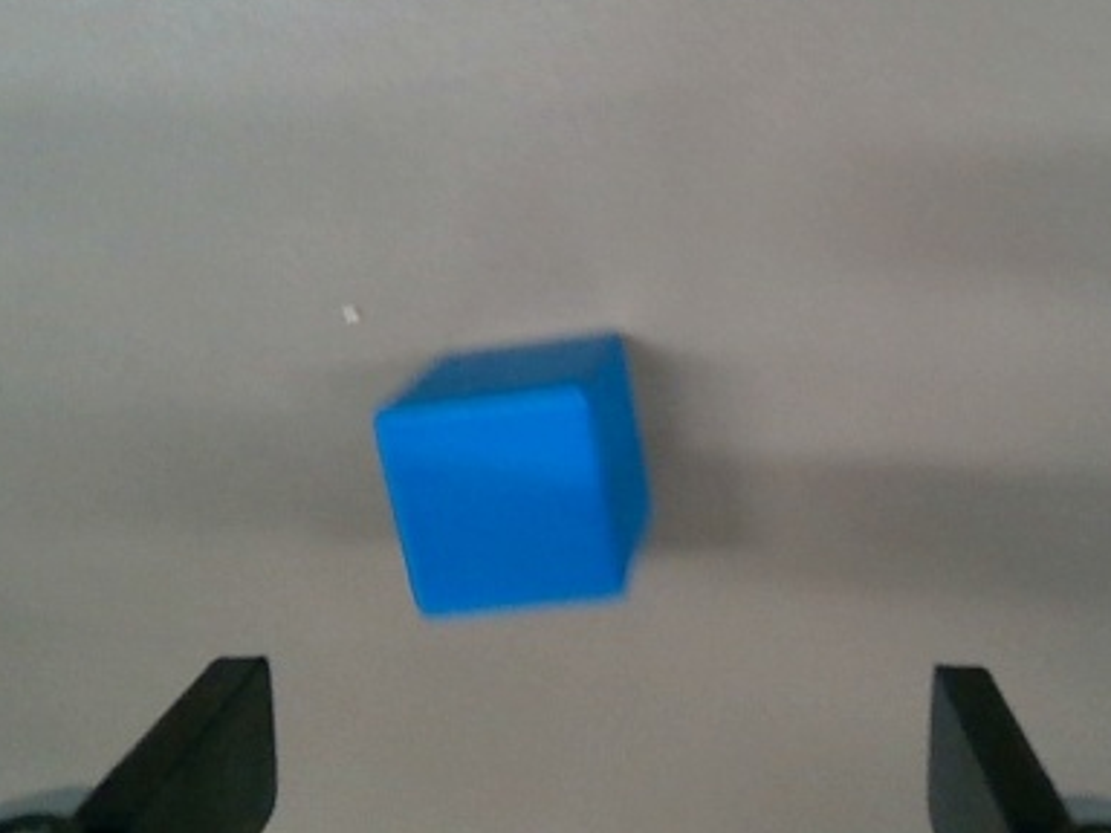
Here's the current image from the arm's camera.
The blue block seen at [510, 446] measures 6.1 centimetres across.
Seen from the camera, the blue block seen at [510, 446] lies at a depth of 24.1 centimetres.
